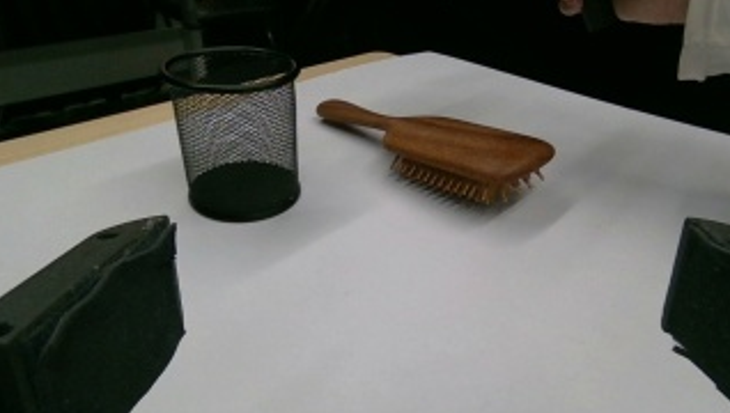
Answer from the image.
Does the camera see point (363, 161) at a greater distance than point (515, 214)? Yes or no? Yes.
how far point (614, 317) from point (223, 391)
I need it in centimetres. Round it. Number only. 22
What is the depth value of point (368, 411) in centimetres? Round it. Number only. 23
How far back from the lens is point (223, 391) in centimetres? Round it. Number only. 24
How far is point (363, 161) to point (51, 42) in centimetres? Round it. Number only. 152
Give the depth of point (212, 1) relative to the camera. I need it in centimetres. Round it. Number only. 206
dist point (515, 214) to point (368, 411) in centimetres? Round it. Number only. 21
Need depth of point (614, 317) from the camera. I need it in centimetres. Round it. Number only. 29
